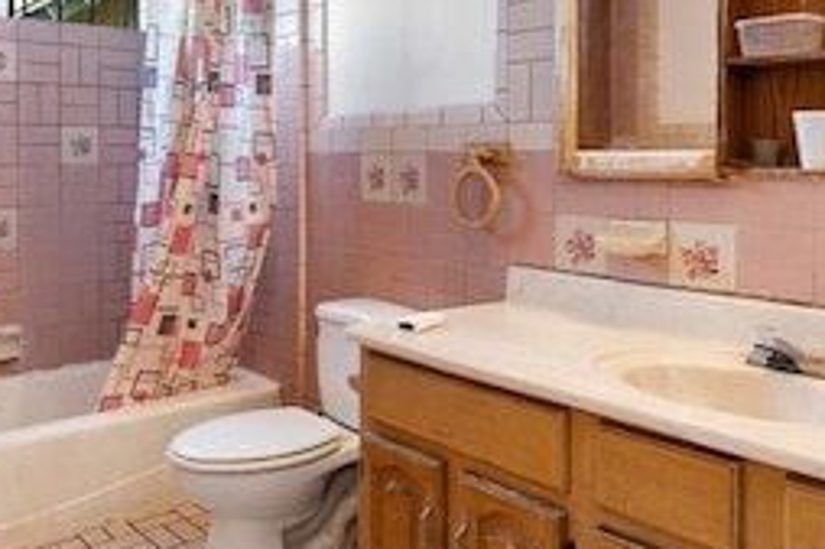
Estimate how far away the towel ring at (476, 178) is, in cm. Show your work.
Opposite edges: (480, 143), (475, 229)
True size ~ 23.2 cm
Size in pixels = sqrt((480 - 475)**2 + (229 - 143)**2) = 86 px
Focal length ~ 870 px
Depth = focal length * true size / size in pixels = 870 * 23.2 / 86 = 234.7 cm
